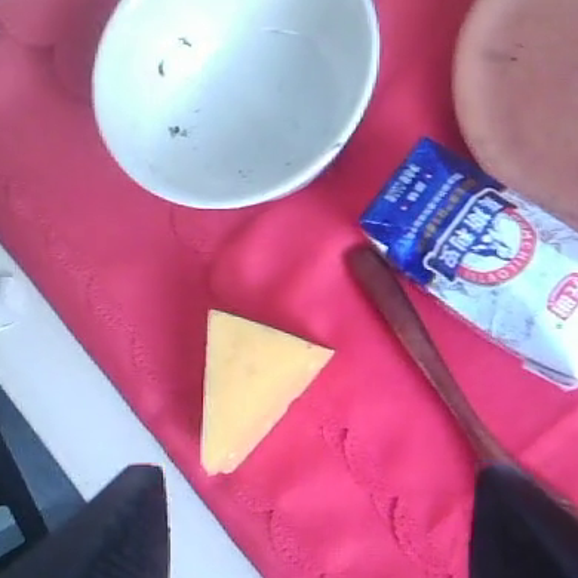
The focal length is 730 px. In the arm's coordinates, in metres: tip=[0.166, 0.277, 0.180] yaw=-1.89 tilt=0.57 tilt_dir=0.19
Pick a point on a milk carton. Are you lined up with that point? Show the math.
Milk carton: pixel (506, 270)
Going straight down, the gripper lands at: (447, 457)
Error right in the picture: about 0.025 m
Error up in the picture: about 0.070 m
Picture right, in the arm's axes = (cos(yaw), sin(yaw)) = (cos(-1.89), sin(-1.89)) = (-0.314, -0.949)
Picture up, in the arm's axes = (-sin(yaw), cos(yaw)) = (0.949, -0.314)
Move = error right * picture right + error up * picture up = 0.025 * (-0.314, -0.949) + 0.070 * (0.949, -0.314) = (0.059, -0.046) m
Goal = tip + move = (0.166, 0.277) + (0.059, -0.046) = (0.225, 0.231) m
Distance to move = sqrt(0.059^2 + (-0.046)^2) = 0.075 m
Lined up (within 0.02 m)? 0.075 >= 0.02, so no
